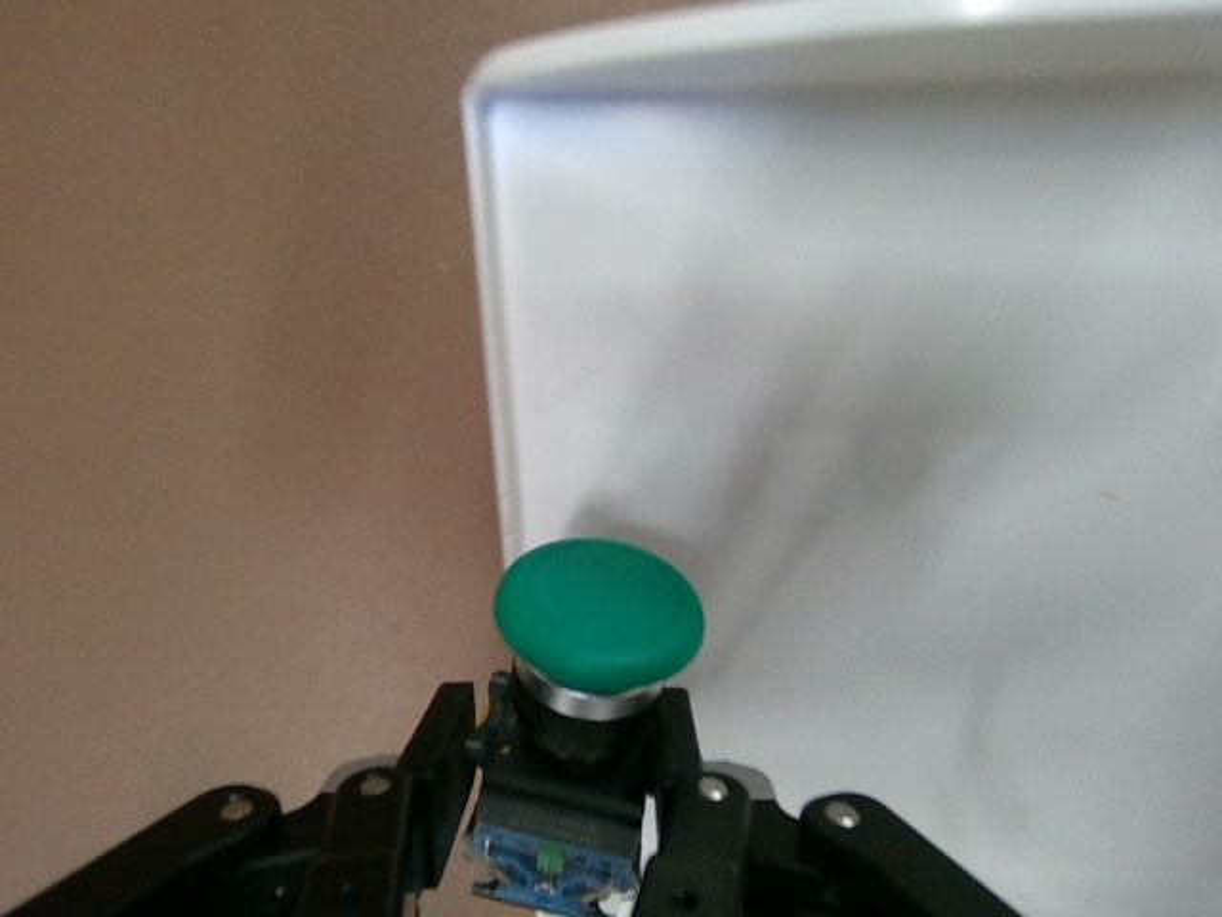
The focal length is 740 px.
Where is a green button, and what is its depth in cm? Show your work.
Pixel: (596, 612)
Edge pixels: (495, 617), (701, 617)
Size in pixels = 701 - 495 = 206 px
True size ≈ 3.7 cm
Depth = focal length × true size / size in pixels = 740 × 3.7 / 206 = 13.3 cm
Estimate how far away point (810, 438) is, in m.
0.228
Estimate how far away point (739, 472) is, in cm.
23.6
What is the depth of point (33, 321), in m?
0.255
